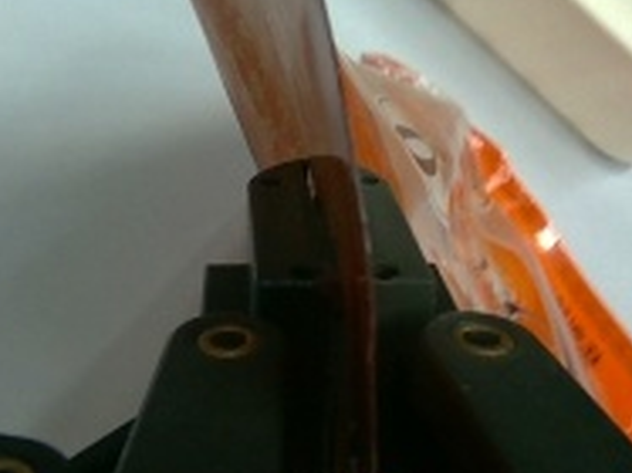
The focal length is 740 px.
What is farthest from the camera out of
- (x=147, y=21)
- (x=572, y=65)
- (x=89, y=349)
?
(x=572, y=65)

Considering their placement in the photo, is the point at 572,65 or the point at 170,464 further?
the point at 572,65

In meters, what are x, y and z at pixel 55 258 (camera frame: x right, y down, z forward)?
(-0.079, 0.007, 0.217)

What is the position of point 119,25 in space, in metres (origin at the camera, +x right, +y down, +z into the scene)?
(-0.072, -0.077, 0.259)

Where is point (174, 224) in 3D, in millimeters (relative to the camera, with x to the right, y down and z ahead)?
(-46, -4, 235)

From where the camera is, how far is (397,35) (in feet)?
1.01

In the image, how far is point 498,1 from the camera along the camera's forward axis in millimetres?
298

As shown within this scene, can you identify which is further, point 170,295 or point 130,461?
point 170,295

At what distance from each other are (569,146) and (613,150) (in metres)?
0.02

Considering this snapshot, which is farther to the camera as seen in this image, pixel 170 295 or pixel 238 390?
pixel 170 295

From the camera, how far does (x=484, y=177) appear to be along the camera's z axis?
0.856 feet

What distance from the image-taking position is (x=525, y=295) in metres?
0.25

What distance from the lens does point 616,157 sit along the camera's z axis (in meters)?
0.31

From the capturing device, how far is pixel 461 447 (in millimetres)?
67

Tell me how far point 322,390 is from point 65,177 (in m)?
0.17

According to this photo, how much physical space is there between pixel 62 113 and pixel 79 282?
0.197 feet

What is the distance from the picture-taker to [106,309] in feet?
0.71

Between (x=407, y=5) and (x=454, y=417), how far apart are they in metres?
0.28

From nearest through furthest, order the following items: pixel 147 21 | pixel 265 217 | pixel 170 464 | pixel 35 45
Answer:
pixel 170 464 → pixel 265 217 → pixel 35 45 → pixel 147 21

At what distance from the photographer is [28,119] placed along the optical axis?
0.760ft

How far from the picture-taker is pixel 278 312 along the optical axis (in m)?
0.09

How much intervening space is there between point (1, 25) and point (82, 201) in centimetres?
7.2

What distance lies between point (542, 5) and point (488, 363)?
0.801 ft
